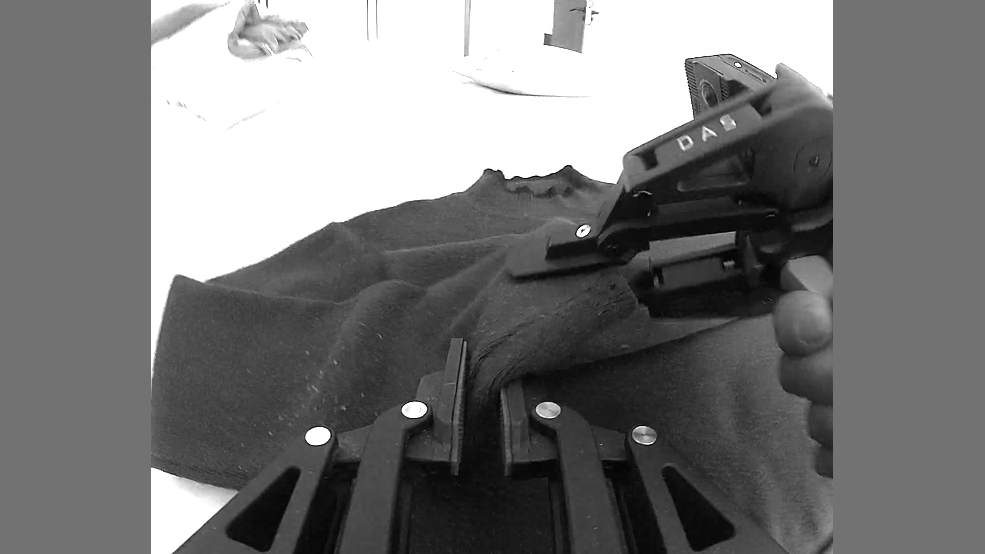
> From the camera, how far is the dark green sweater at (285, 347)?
About 16cm.
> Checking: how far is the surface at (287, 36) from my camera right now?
About 84cm.
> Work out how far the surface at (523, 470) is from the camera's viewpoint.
About 6cm.
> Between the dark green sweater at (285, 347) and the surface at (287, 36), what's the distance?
About 145cm.
